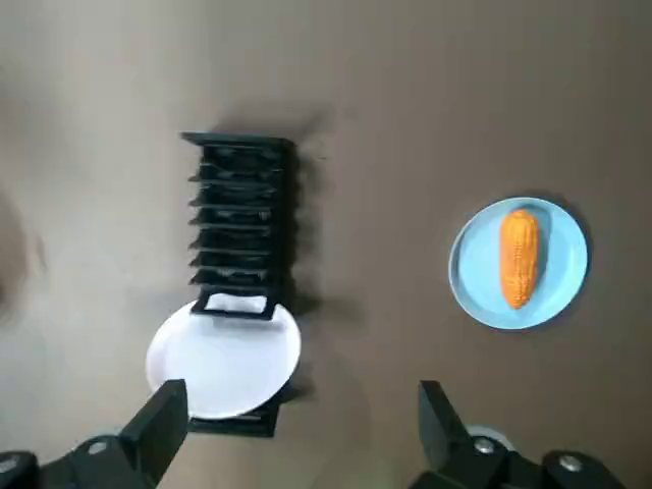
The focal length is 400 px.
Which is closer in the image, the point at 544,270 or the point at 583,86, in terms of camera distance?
the point at 583,86

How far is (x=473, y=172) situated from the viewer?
52.4cm

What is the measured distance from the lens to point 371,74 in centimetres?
50.1

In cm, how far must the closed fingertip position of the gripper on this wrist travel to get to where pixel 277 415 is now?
46.1

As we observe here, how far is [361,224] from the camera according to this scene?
54.4 centimetres

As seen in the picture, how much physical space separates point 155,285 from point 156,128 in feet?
0.725

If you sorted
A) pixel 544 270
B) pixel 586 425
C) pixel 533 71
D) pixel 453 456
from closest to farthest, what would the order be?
1. pixel 453 456
2. pixel 533 71
3. pixel 544 270
4. pixel 586 425

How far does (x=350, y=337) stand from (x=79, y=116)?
0.482 metres

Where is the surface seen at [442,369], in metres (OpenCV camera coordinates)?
(0.172, 0.184, 0.588)

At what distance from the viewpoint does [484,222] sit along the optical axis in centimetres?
53.5

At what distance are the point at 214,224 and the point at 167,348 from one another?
0.545 feet

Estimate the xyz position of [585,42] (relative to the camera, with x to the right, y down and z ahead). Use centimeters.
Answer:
(31.9, -25.3, 48.4)

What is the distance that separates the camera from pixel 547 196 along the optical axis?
0.528 meters

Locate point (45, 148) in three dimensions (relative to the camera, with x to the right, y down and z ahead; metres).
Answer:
(-0.385, -0.134, 0.534)

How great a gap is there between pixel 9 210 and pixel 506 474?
68.5 centimetres

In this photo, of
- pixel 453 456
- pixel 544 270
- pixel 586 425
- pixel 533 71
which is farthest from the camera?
pixel 586 425

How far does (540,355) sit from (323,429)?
1.139 ft

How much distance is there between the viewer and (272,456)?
0.631 m

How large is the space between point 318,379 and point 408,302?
0.181 metres

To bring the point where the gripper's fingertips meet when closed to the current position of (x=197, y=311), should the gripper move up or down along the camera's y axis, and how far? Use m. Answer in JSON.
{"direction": "down", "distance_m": 0.029}

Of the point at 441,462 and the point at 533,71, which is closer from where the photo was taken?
the point at 441,462

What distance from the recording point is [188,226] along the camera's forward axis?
55.2 cm

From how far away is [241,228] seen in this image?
50.4 cm

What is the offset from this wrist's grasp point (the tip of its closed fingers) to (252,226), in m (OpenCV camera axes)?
(-0.086, -0.079, 0.342)

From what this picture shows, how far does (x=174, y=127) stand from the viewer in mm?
523

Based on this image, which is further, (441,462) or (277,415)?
(277,415)

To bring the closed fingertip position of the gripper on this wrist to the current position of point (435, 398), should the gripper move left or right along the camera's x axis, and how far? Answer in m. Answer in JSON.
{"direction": "right", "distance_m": 0.042}
